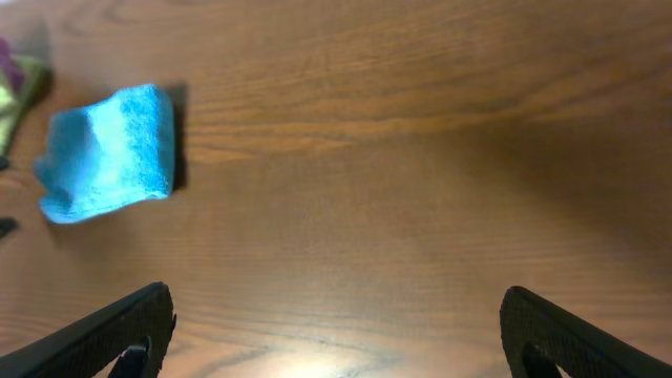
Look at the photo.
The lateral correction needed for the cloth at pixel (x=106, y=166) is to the left.
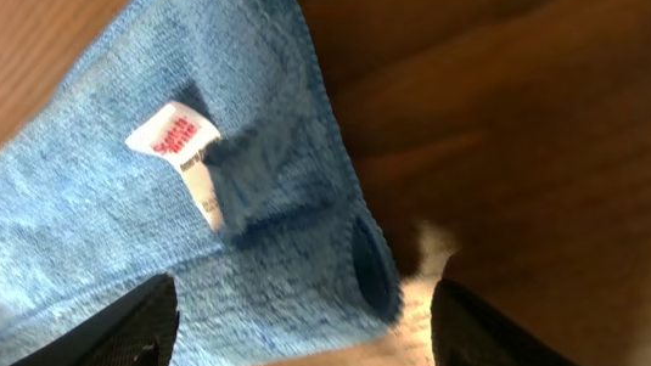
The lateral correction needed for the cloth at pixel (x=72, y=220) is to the left.
